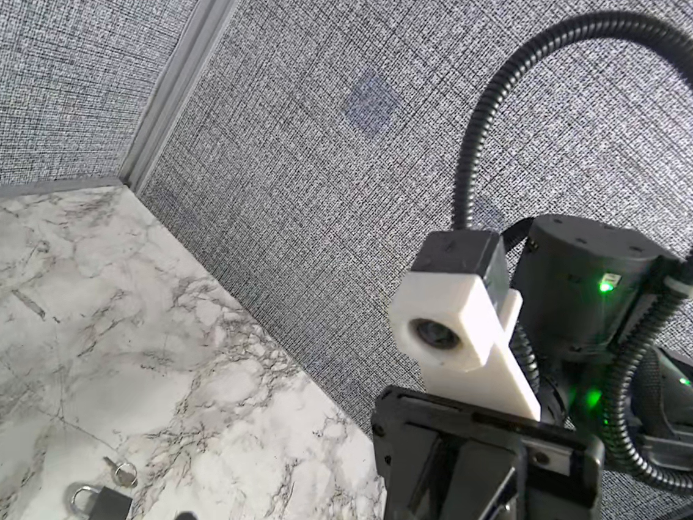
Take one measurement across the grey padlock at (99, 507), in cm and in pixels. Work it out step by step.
Actual size ≈ 5.1 cm
Edges: (71, 495), (125, 519)
Size in pixels = √((125 − 71)² + (519 − 495)²) = 59 px
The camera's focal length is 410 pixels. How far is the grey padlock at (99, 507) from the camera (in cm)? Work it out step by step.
Distance from the camera = focal length × actual size ÷ size in pixels = 410 × 5.1 ÷ 59 = 35.4 cm
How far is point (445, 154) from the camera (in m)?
0.587
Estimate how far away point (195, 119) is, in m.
0.703
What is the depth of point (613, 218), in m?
0.541
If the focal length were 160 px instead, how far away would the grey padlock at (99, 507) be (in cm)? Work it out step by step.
Distance from the camera = focal length × actual size ÷ size in pixels = 160 × 5.1 ÷ 59 = 13.8 cm
